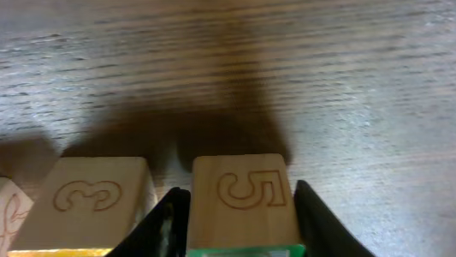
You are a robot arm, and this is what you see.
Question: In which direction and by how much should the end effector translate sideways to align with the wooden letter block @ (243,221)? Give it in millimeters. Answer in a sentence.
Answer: For the fingers to line up with the wooden letter block @ (243,221), the hand should shift 4 mm to the right.

